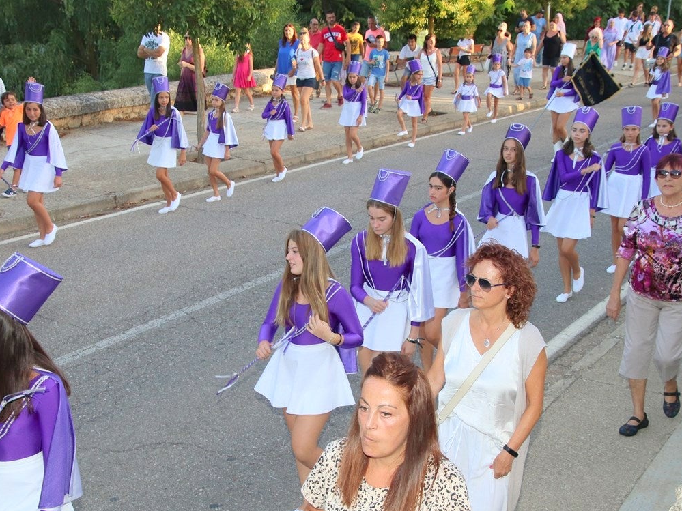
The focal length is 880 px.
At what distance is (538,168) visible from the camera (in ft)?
48.9

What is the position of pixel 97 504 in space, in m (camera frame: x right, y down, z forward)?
(-1.48, 1.52, 5.39)

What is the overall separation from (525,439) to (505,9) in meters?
30.9

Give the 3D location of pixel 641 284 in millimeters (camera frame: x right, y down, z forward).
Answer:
(2049, 200, 6007)

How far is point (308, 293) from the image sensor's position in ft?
16.5

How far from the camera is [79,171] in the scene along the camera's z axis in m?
14.0

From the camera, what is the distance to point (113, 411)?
6521 mm

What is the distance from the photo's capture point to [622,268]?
606cm

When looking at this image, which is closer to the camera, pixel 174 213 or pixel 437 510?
pixel 437 510

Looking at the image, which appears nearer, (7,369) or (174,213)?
(7,369)

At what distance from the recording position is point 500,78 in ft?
65.4

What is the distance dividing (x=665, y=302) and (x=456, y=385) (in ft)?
7.68

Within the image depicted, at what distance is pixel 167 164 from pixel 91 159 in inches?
142

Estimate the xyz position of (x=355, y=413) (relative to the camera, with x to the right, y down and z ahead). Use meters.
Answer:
(0.05, 0.57, 3.17)

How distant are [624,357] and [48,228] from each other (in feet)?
23.3

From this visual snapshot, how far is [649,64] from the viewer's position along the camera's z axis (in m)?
26.0

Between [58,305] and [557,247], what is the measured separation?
19.4ft

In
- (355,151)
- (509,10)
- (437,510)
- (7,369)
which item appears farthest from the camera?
(509,10)

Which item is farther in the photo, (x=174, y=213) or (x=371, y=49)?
(x=371, y=49)

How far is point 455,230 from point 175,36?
1983cm

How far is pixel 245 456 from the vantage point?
595cm

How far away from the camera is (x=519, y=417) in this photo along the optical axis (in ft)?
14.0

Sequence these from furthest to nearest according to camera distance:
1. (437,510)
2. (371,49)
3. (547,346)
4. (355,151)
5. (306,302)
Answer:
(371,49)
(355,151)
(547,346)
(306,302)
(437,510)
